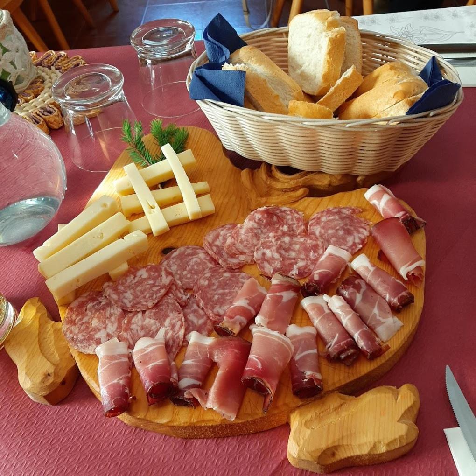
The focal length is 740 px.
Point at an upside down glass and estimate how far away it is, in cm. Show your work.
Location: (94, 114)
Endpoints: (88, 64), (98, 171)
Size in pixels = √((98 − 88)² + (171 − 64)²) = 107 px
True size ≈ 10.3 cm
Depth = focal length × true size ÷ size in pixels = 740 × 10.3 ÷ 107 = 71.2 cm
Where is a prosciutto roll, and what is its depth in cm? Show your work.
Location: (266, 361)
Endpoints: (263, 412), (270, 329)
Size in pixels = √((270 − 263)² + (412 − 329)²) = 83 px
True size ≈ 5.9 cm
Depth = focal length × true size ÷ size in pixels = 740 × 5.9 ÷ 83 = 52.6 cm
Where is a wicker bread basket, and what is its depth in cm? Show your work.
Location: (329, 134)
Endpoints: (213, 124), (457, 107)
Size in pixels = √((457 − 213)² + (124 − 107)²) = 245 px
True size ≈ 20.3 cm
Depth = focal length × true size ÷ size in pixels = 740 × 20.3 ÷ 245 = 61.3 cm
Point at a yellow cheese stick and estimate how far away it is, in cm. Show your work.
Location: (97, 264)
Endpoints: (50, 290), (146, 237)
Size in pixels = √((146 − 50)² + (290 − 237)²) = 110 px
True size ≈ 8.8 cm
Depth = focal length × true size ÷ size in pixels = 740 × 8.8 ÷ 110 = 59.2 cm
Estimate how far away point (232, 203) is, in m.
0.655
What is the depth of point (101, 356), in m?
0.542
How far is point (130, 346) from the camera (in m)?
0.556
